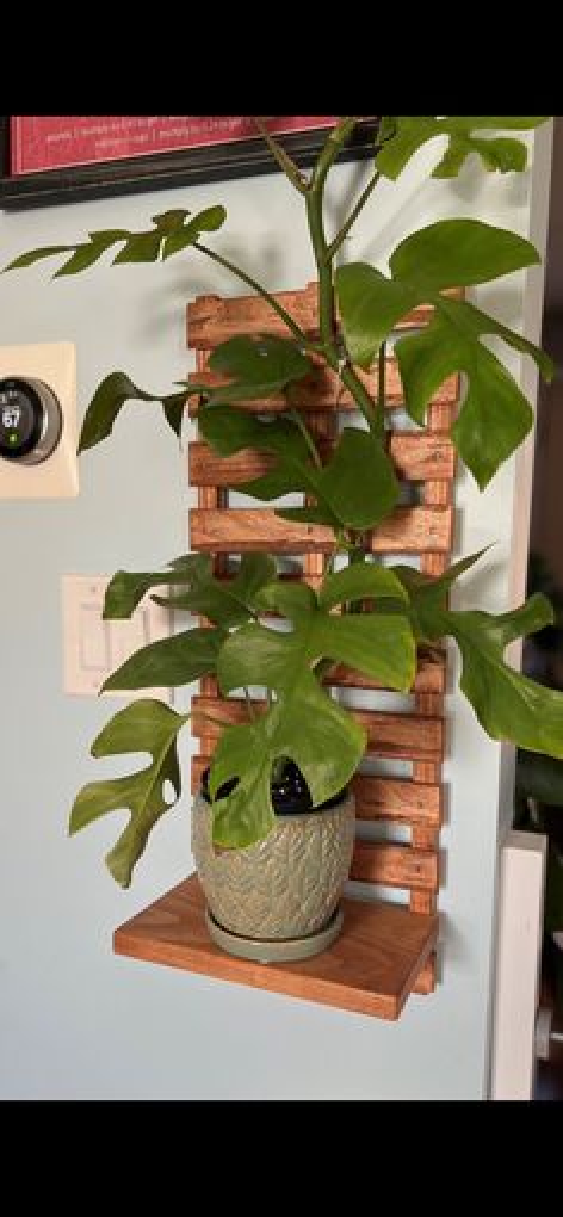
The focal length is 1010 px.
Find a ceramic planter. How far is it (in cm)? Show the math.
Pixel: (277, 881)
Edge pixels: (208, 927), (351, 836)
Span in pixels = √((351 − 208)² + (927 − 836)²) = 169 px
Actual span ≈ 13.2 cm
Distance = focal length × actual span / span in pixels = 1010 × 13.2 / 169 = 78.9 cm
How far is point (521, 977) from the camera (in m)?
0.93
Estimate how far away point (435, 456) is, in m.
0.88
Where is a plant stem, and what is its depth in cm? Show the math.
Pixel: (330, 278)
Edge pixels: (339, 122), (375, 433)
Span in pixels = √((375 − 339)² + (433 − 122)²) = 313 px
Actual span ≈ 24.2 cm
Distance = focal length × actual span / span in pixels = 1010 × 24.2 / 313 = 78.1 cm
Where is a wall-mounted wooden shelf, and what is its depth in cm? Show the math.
Pixel: (401, 736)
Edge pixels: (316, 292), (344, 1008)
Span in pixels = √((344 − 316)² + (1008 − 292)²) = 717 px
Actual span ≈ 64.0 cm
Distance = focal length × actual span / span in pixels = 1010 × 64.0 / 717 = 90.2 cm
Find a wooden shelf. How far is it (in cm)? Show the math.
Pixel: (323, 977)
Edge pixels: (115, 934), (423, 967)
Span in pixels = √((423 − 115)² + (967 − 934)²) = 310 px
Actual span ≈ 25.5 cm
Distance = focal length × actual span / span in pixels = 1010 × 25.5 / 310 = 83.1 cm
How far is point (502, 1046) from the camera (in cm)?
95.6
